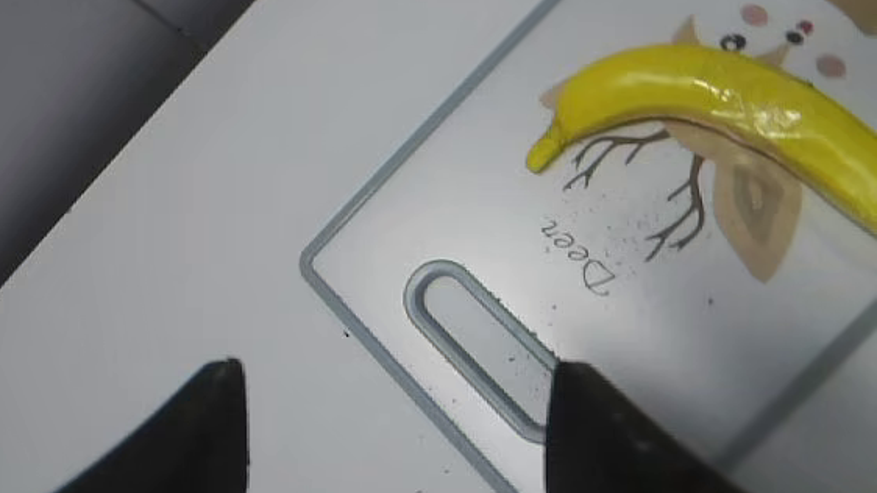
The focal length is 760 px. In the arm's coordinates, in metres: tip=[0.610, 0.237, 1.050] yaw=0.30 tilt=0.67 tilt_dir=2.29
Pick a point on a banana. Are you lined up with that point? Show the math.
Banana: at (723, 91)
Going straight down, the gripper lands at: (557, 416)
Error right in the image ≈ 0.081 m
Error up in the image ≈ 0.140 m
Image right, in the arm's axes = (cos(yaw), sin(yaw)) = (cos(0.30), sin(0.30)) = (0.955, 0.296)
Image up, in the arm's axes = (-sin(yaw), cos(yaw)) = (-0.296, 0.955)
Move = error right * image right + error up * image up = 0.081 * (0.955, 0.296) + 0.140 * (-0.296, 0.955) = (0.036, 0.158) m
New position = tip + move = (0.610, 0.237) + (0.036, 0.158) = (0.646, 0.395) m
Distance to move = sqrt(0.036^2 + 0.158^2) = 0.162 m
Lined up (within 0.02 m)? 0.162 >= 0.02, so no
